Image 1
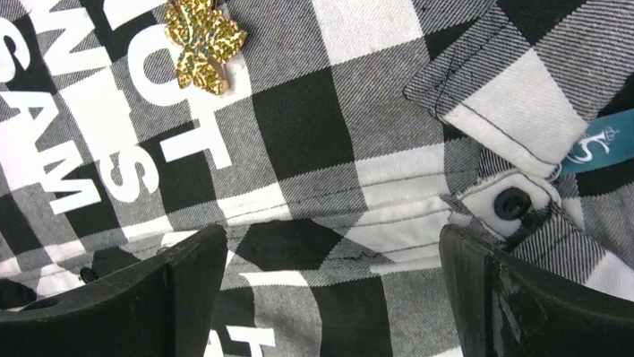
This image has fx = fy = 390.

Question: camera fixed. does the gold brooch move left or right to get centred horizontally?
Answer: right

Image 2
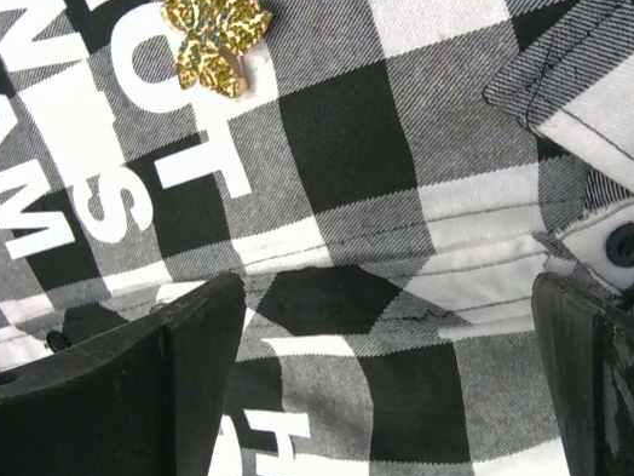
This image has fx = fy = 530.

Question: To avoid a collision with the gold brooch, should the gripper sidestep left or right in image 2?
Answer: right

